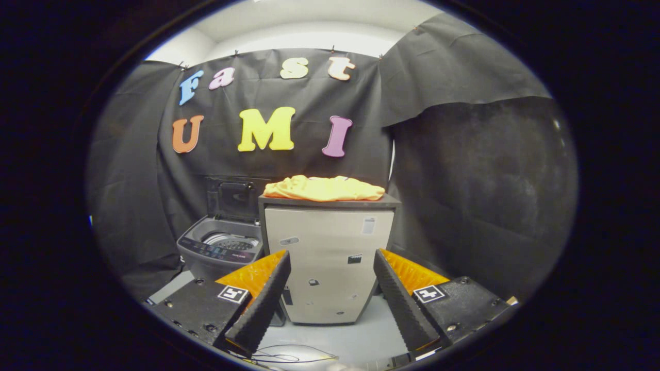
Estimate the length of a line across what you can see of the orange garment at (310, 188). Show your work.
Real size ~ 35.8 cm
Edges: (265, 187), (384, 190)
Apparent size = sqrt((384 - 265)**2 + (190 - 187)**2) = 119 px
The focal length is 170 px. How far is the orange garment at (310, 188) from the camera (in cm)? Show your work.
Distance from the camera = focal length * real size / apparent size = 170 * 35.8 / 119 = 51.1 cm
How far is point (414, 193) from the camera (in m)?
0.798
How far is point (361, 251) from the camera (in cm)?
44.7
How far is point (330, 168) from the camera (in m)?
1.040
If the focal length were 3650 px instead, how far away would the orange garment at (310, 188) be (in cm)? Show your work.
Distance from the camera = focal length * real size / apparent size = 3650 * 35.8 / 119 = 1098.1 cm
